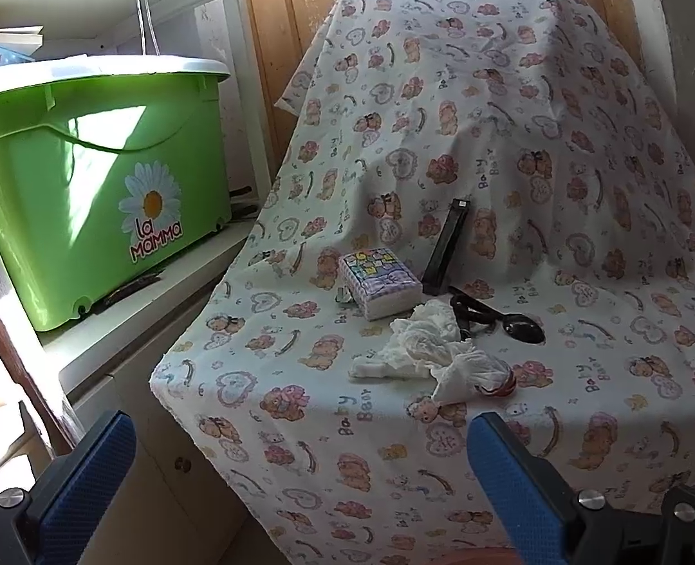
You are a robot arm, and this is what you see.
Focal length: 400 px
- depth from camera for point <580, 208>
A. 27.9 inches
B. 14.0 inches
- B
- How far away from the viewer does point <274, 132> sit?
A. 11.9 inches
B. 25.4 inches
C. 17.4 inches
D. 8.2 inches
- B
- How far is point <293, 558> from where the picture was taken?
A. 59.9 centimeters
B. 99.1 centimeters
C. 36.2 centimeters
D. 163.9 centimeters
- C
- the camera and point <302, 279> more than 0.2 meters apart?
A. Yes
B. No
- A
